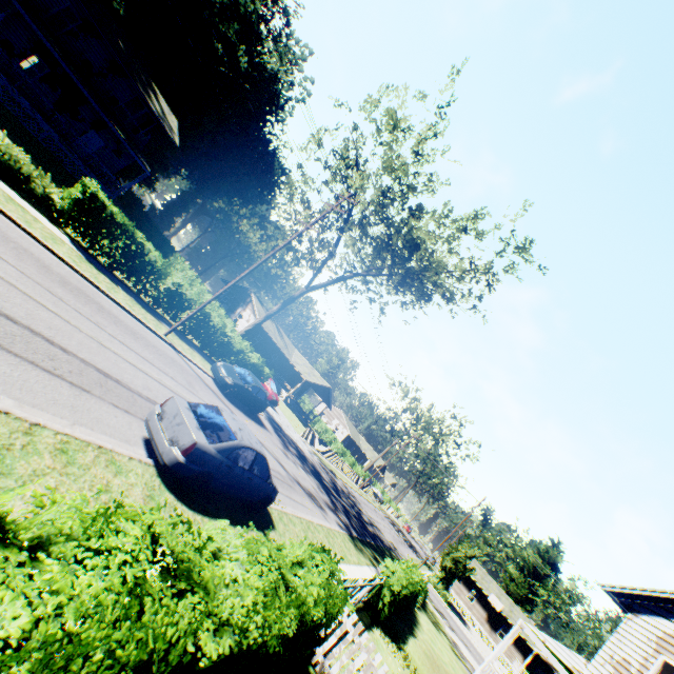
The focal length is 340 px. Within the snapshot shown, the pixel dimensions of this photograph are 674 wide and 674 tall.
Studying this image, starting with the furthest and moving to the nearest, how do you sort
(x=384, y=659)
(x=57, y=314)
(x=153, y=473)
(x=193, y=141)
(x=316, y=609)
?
(x=193, y=141) → (x=384, y=659) → (x=57, y=314) → (x=153, y=473) → (x=316, y=609)

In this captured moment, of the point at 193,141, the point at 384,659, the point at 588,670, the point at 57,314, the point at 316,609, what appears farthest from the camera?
the point at 193,141

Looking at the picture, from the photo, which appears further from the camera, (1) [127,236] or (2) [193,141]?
(2) [193,141]

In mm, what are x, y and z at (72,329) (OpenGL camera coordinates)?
(-6766, 202, -8609)

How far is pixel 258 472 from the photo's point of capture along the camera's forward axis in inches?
355

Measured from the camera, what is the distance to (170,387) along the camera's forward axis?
11781 millimetres

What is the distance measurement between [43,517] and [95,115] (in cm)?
3535

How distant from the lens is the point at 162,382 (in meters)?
11.5

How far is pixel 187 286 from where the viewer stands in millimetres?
18609

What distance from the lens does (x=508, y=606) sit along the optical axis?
4800cm

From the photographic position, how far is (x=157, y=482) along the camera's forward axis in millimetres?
6750

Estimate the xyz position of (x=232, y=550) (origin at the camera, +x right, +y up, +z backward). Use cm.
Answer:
(-114, -233, -368)

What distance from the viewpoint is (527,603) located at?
56.7m

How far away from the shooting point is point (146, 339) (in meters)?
13.5

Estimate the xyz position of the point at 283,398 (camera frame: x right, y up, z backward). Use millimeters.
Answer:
(-7540, -8735, -47781)

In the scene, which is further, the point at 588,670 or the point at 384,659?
the point at 588,670

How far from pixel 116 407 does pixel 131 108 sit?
118 ft

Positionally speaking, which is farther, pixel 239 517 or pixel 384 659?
pixel 384 659

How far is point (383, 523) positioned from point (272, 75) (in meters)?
65.5

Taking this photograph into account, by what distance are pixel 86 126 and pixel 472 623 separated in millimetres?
76949

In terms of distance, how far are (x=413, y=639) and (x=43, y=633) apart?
748 inches

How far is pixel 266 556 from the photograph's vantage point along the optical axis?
459 cm

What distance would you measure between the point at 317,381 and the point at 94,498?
45.3m
